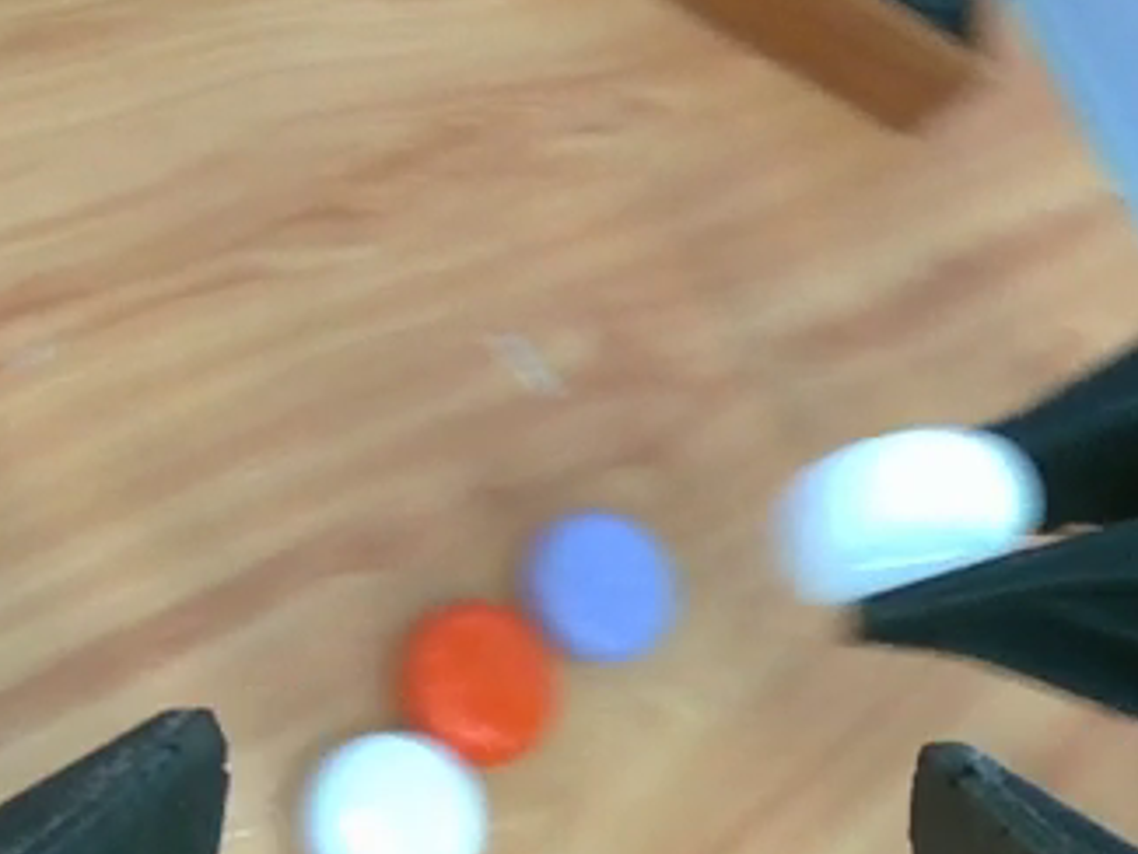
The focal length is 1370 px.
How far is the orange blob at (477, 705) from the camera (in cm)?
40.0
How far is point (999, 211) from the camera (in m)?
0.621
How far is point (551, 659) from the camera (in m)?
0.429
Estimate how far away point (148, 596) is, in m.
0.372
